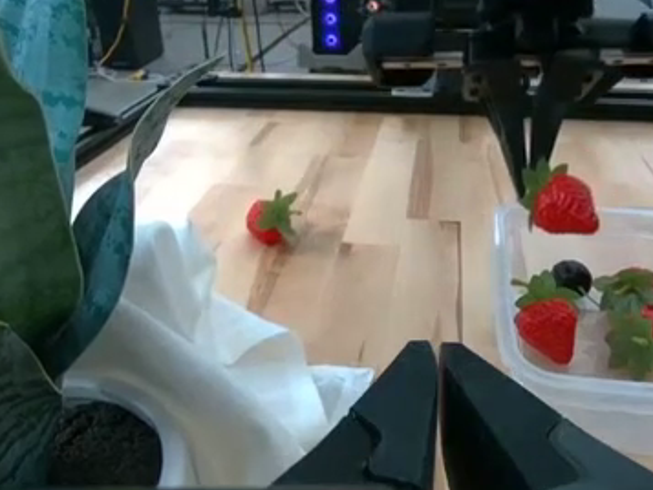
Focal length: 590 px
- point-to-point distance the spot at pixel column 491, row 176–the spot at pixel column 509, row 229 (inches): 7.0
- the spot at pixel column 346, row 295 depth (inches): 15.7
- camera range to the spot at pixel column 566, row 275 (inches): 14.5
